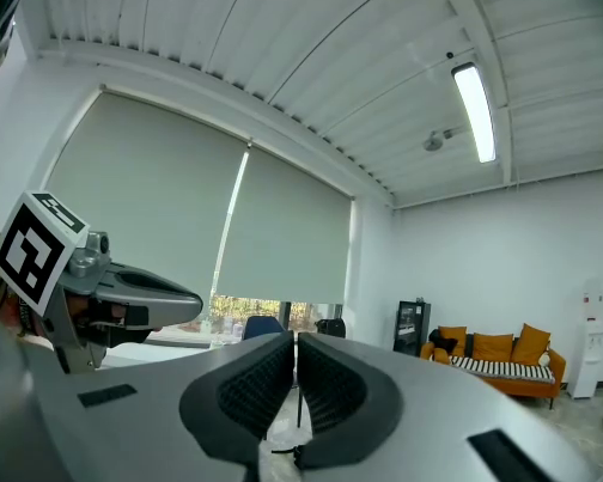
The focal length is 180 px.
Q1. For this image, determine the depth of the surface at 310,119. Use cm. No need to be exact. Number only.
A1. 208

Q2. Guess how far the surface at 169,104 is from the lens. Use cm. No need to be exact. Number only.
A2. 145

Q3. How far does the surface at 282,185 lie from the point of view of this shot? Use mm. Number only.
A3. 2348

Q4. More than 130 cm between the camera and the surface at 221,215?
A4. Yep.

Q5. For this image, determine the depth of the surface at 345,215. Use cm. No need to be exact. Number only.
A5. 308

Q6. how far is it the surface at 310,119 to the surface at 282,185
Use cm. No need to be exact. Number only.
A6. 96

